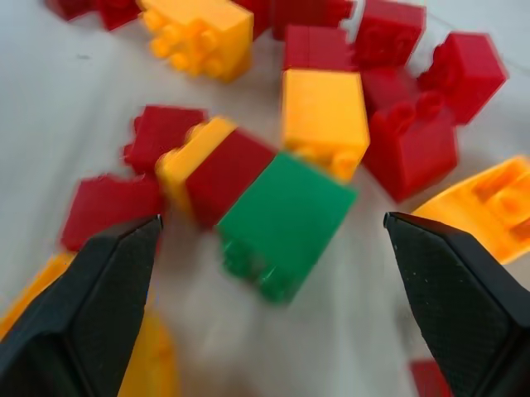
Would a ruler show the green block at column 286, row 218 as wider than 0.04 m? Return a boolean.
false
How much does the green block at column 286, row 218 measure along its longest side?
~0.045 m
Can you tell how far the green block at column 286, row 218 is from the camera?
~0.099 m
